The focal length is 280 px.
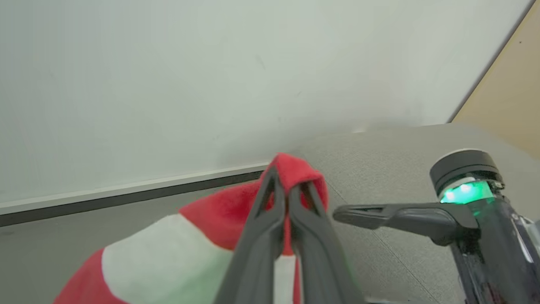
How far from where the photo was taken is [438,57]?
1.159 meters

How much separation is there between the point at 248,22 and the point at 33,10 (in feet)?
1.294

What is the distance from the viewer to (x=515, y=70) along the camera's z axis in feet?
4.024

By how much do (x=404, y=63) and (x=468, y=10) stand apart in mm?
341

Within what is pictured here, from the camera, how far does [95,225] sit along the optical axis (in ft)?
2.341

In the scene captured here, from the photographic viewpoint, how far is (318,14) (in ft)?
2.390

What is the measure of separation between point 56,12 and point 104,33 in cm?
7.6

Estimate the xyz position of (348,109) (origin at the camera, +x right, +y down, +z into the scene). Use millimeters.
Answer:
(300, -162, 1060)

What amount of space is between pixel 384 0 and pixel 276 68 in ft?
1.276

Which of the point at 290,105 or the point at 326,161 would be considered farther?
the point at 290,105

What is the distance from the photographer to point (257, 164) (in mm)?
982

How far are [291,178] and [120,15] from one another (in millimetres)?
570

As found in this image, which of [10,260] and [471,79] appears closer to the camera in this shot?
[10,260]

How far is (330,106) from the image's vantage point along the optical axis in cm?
99.5

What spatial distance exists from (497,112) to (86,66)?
5.394 ft

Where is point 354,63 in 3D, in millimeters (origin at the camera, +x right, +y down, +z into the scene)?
(277, -292, 915)

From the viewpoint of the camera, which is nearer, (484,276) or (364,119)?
(484,276)

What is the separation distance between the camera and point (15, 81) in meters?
0.492

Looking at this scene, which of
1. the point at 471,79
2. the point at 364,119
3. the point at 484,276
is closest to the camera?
the point at 484,276

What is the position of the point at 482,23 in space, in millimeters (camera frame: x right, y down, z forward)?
(932, -563, 1173)

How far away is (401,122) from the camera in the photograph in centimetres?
134.8

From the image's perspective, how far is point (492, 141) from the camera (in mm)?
933

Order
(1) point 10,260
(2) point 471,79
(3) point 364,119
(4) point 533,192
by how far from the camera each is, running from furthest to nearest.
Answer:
(2) point 471,79, (3) point 364,119, (4) point 533,192, (1) point 10,260
